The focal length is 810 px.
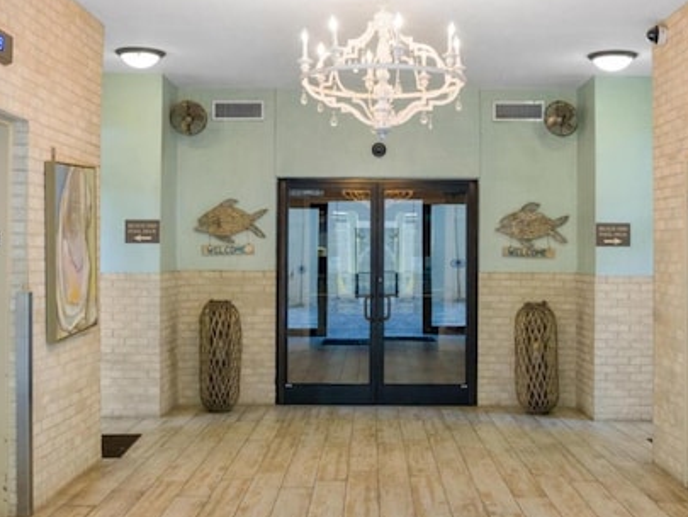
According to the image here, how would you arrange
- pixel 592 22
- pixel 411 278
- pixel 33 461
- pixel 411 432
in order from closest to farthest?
pixel 33 461 → pixel 592 22 → pixel 411 432 → pixel 411 278

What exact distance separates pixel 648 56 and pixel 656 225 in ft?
5.67

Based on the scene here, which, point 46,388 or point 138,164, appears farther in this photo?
point 138,164

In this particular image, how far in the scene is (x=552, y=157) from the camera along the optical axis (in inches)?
318

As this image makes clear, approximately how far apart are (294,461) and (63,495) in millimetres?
1626

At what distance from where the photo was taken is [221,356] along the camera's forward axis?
7.75 metres

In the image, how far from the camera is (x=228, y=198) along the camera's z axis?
8170mm

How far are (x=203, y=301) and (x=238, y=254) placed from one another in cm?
59

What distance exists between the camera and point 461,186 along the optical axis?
816cm

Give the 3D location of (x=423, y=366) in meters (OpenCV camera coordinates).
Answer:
(0.81, 1.09, 8.22)

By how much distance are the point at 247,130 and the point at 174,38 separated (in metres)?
1.93

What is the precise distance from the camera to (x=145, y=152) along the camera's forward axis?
25.0ft

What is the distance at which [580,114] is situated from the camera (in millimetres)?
7919

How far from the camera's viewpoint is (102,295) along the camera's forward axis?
762 cm

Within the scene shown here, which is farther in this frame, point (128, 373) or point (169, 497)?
point (128, 373)

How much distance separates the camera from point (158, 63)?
718 cm

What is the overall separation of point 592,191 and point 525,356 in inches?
65.8

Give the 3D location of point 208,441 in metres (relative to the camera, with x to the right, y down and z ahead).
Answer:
(-1.10, 1.48, 6.65)

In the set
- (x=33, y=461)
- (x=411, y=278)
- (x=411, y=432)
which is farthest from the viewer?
(x=411, y=278)

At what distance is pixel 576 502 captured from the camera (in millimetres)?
5003

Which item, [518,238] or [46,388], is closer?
[46,388]

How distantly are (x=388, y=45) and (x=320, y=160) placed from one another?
3.55 metres

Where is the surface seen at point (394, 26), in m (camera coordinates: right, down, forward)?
(0.28, -1.27, 4.41)
